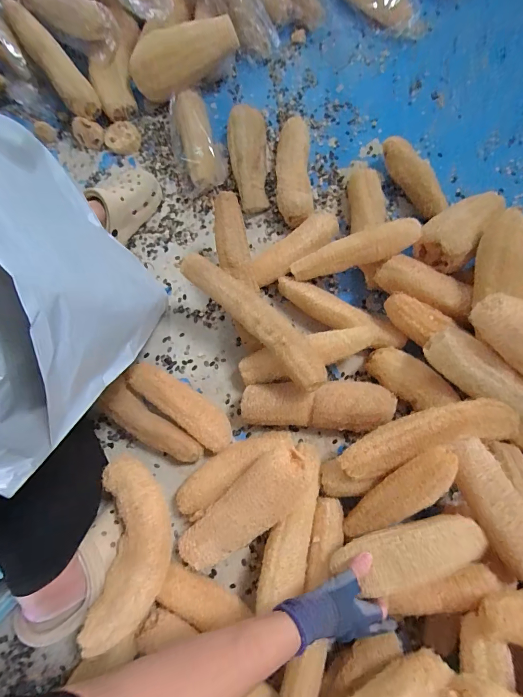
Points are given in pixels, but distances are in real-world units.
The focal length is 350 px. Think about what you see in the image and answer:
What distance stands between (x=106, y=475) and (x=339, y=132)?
870 millimetres

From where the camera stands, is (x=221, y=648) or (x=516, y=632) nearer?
(x=221, y=648)

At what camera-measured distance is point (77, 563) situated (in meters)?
0.485

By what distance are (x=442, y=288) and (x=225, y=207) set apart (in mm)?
400

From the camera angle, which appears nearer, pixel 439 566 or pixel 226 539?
pixel 439 566

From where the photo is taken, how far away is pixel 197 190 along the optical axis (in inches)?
31.05

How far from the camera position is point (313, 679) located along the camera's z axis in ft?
1.472

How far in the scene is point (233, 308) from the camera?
0.601 metres

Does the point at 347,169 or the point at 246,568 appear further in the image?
the point at 347,169

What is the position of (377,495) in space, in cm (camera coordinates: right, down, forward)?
(17.2, 21.9, 49.7)

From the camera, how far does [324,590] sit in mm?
417

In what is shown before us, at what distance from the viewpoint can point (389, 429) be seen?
0.521 metres

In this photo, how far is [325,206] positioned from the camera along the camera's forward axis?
0.783 meters

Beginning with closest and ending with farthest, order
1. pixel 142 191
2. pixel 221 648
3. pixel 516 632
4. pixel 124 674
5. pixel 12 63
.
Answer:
1. pixel 124 674
2. pixel 221 648
3. pixel 516 632
4. pixel 142 191
5. pixel 12 63

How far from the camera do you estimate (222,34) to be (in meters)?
0.781

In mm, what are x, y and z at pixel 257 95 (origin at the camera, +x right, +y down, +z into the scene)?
(-5, -601, 901)

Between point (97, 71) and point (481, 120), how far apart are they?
0.860 metres

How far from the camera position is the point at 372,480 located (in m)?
0.519

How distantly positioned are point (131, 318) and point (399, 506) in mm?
439

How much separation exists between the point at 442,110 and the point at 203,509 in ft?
3.208

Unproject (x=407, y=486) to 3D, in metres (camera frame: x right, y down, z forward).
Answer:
(0.200, 0.192, 0.462)

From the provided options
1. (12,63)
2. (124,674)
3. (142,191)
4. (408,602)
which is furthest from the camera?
(12,63)

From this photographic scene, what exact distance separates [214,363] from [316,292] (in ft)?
0.771
